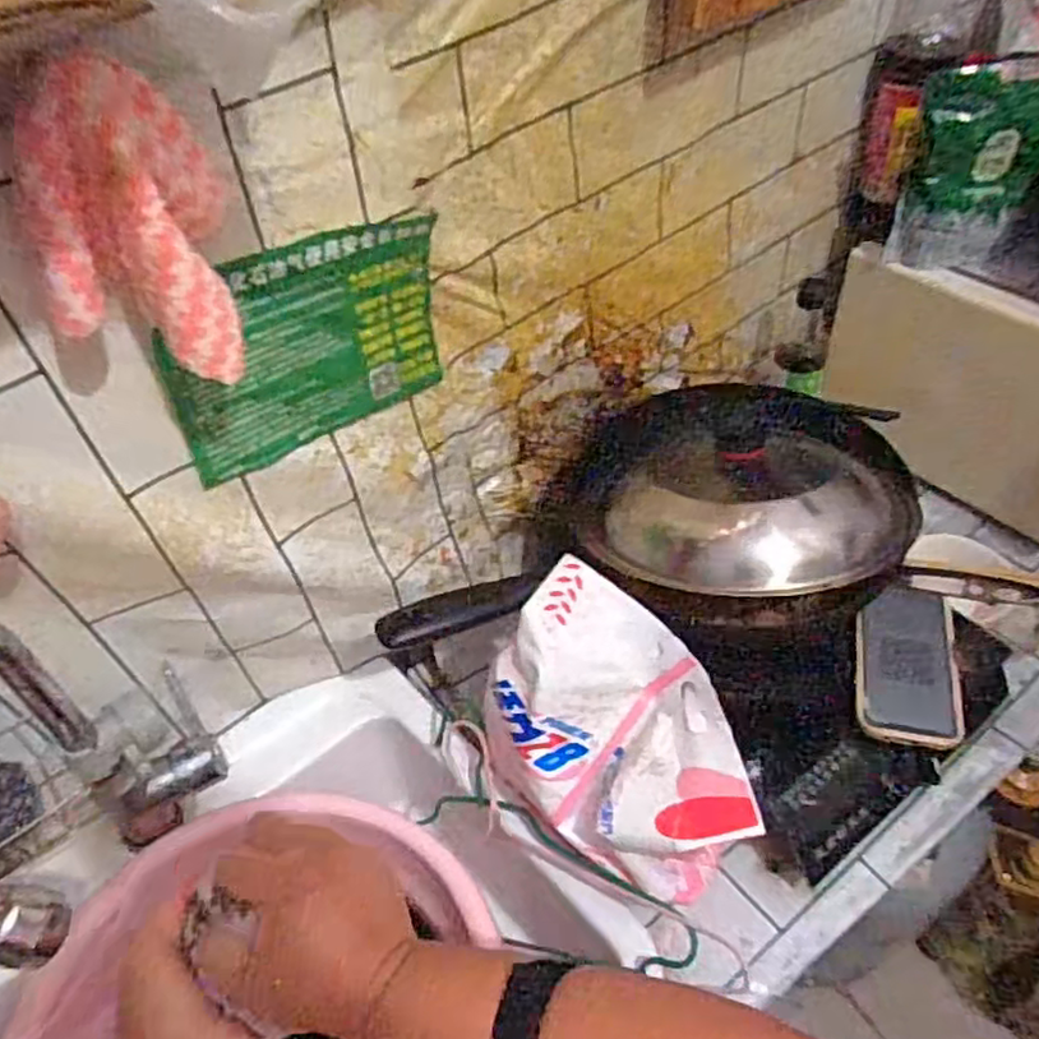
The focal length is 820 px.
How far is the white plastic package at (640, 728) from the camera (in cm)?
60.0
